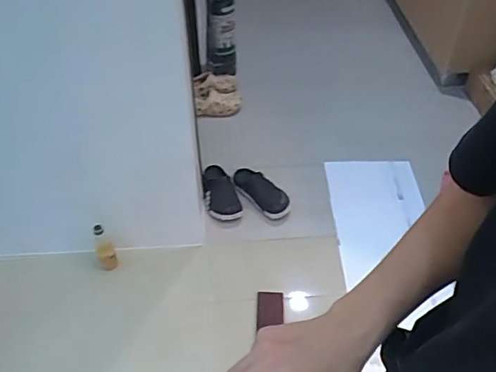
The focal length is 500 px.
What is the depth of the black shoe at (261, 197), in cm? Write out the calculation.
Edges: (239, 169), (286, 215)
True size parallel to the image plane ≈ 23.9 cm
Apparent size = √((286 - 239)² + (215 - 169)²) = 66 px
Distance from the camera = focal length · true size / apparent size = 500 · 23.9 / 66 = 181.1 cm
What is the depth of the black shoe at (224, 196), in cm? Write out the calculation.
Edges: (208, 166), (229, 221)
True size parallel to the image plane ≈ 21.7 cm
Apparent size = √((229 - 208)² + (221 - 166)²) = 59 px
Distance from the camera = focal length · true size / apparent size = 500 · 21.7 / 59 = 183.9 cm
